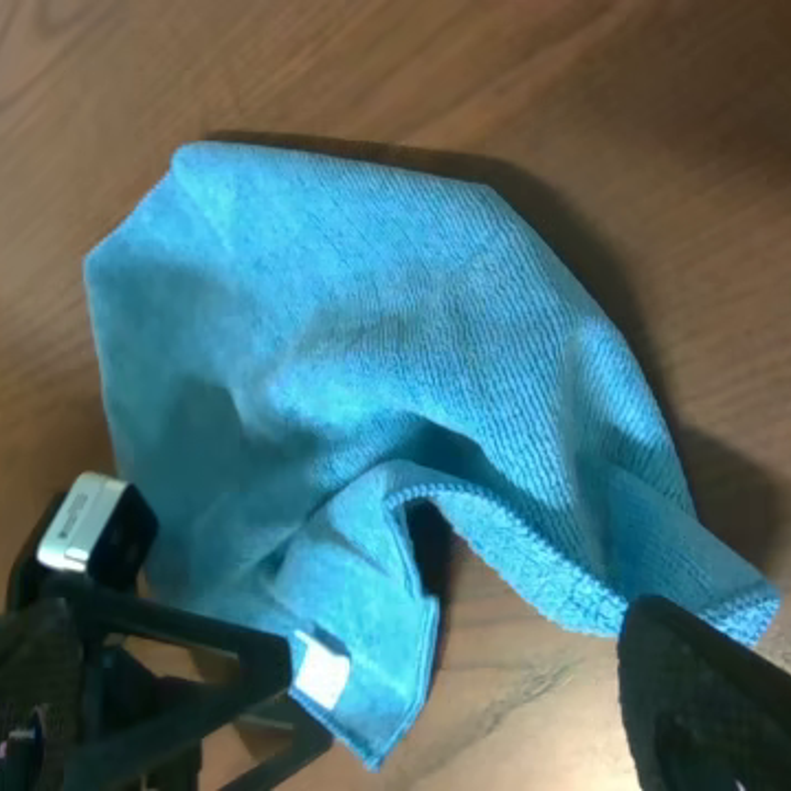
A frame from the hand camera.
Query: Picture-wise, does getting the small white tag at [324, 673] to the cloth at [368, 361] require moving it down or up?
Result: Up
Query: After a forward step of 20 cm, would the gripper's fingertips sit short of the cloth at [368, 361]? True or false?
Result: False
